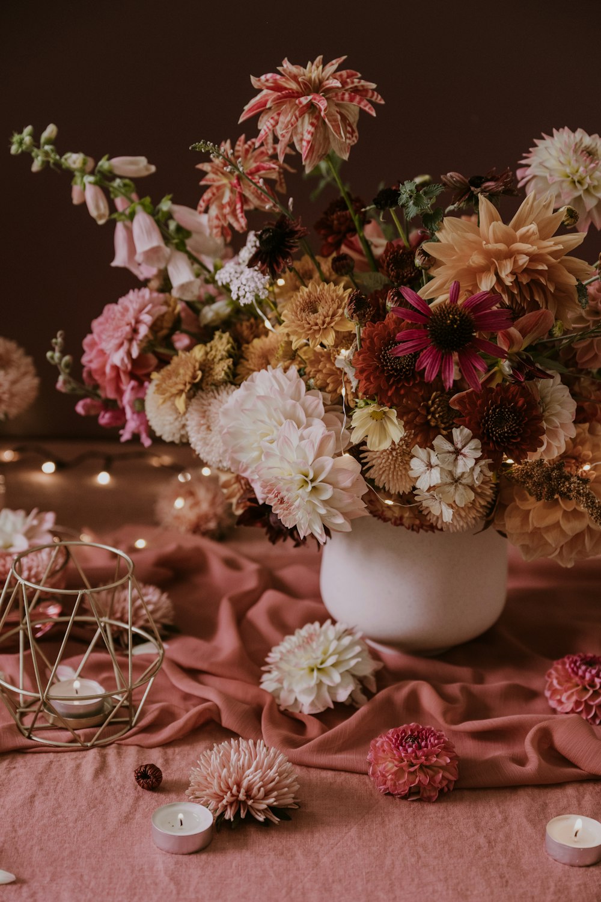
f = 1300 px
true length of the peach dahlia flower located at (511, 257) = 11.2 centimeters.
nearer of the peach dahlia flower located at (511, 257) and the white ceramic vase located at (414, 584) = The peach dahlia flower.
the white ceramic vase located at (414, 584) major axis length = 14.9 centimeters.
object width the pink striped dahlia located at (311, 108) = 10.0 centimeters.
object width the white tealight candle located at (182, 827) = 3.9 centimeters.
